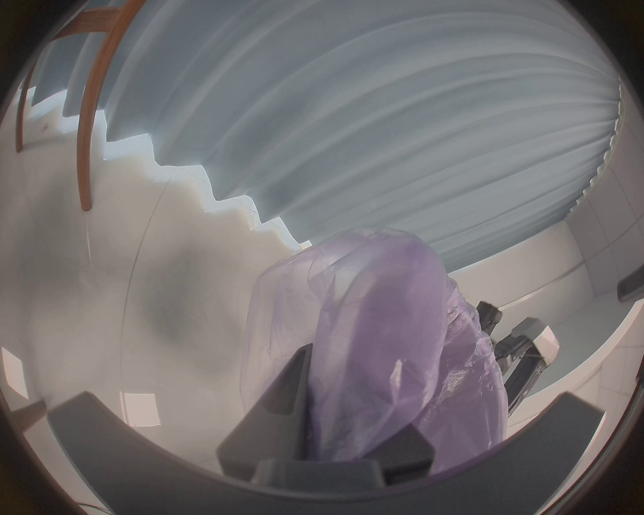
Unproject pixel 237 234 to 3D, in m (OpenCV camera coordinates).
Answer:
(-0.300, -0.084, 0.581)

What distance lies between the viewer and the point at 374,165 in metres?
0.545

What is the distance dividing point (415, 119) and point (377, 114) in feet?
0.365

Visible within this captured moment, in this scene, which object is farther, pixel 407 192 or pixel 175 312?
pixel 407 192

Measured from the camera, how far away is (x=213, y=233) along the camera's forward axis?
497mm

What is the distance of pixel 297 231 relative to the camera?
31.56 inches

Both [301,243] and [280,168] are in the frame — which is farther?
[301,243]

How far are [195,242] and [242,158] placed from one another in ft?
0.902

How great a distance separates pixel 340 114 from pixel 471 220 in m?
0.948

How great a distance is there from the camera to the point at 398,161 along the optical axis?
526mm

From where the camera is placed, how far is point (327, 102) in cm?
31.5

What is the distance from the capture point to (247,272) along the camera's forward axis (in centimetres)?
56.5

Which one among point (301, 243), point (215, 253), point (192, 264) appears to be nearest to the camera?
point (192, 264)

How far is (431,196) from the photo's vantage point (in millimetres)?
662

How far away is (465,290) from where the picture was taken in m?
1.678

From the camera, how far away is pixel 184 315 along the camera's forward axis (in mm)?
344

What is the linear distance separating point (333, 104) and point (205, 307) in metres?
0.588

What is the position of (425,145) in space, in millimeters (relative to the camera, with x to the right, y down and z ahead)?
(340, -372, 462)

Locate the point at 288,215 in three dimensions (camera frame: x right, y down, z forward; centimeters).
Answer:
(-14.6, -18.7, 74.4)

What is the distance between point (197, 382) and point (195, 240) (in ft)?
1.238

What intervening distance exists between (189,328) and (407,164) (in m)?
0.821

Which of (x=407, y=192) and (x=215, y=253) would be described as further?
(x=407, y=192)

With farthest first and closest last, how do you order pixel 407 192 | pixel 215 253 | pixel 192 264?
pixel 407 192 → pixel 215 253 → pixel 192 264
